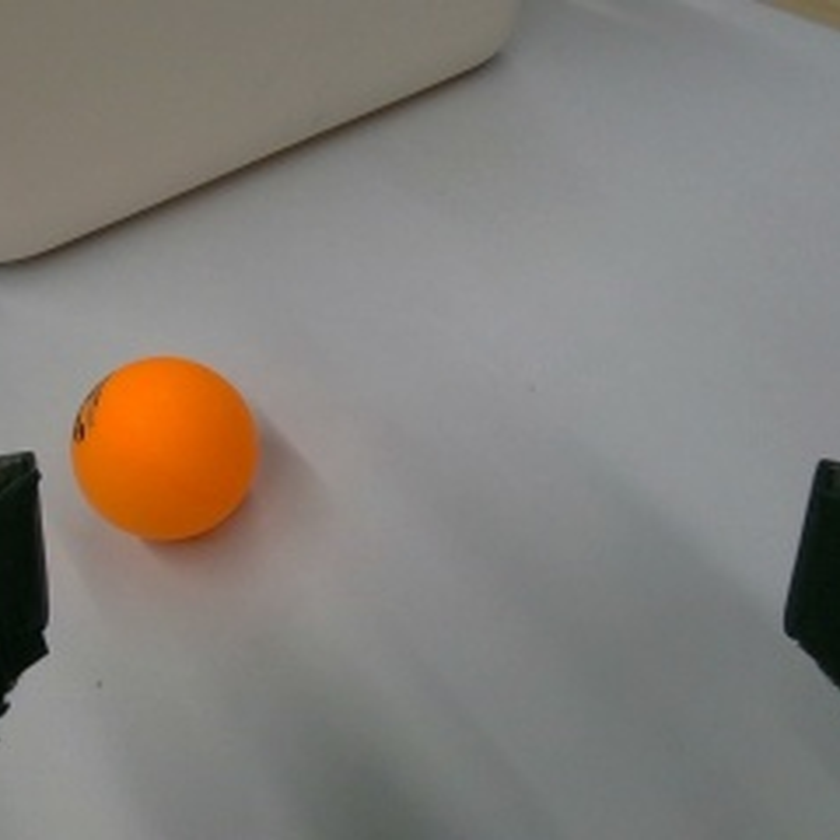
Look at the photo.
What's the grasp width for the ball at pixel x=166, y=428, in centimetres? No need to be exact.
about 4 cm
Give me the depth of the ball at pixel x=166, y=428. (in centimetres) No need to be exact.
about 15 cm
